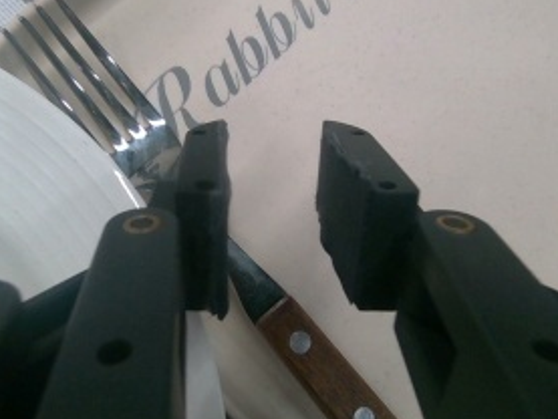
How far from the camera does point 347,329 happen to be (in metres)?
0.135

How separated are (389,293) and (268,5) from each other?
0.107 metres

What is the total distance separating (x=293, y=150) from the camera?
0.140 meters

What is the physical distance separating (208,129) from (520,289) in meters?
0.071

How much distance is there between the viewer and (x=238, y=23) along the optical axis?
143 millimetres

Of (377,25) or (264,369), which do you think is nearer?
(264,369)

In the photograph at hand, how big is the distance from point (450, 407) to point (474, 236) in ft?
0.091

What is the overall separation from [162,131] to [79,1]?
0.166ft

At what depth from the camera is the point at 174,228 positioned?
7.4 cm

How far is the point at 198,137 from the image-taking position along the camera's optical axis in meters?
0.099

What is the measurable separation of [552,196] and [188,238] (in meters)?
0.129

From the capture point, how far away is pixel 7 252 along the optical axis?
0.103m

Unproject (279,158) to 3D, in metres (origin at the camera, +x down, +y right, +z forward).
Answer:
(-0.016, 0.000, 0.139)

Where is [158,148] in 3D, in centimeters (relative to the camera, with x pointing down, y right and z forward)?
(-1.9, -3.7, 13.2)

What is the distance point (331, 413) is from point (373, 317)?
1.23 inches

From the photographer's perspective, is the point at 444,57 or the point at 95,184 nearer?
the point at 95,184

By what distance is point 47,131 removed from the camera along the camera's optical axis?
0.098 m

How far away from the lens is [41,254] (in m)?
0.099

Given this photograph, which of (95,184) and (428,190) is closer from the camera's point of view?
(95,184)

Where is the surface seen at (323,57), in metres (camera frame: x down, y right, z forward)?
(-0.051, 0.015, 0.146)

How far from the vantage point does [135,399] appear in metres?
0.046

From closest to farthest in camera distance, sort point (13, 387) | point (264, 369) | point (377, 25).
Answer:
point (13, 387) < point (264, 369) < point (377, 25)

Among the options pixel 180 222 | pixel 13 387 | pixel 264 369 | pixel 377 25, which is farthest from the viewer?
pixel 377 25
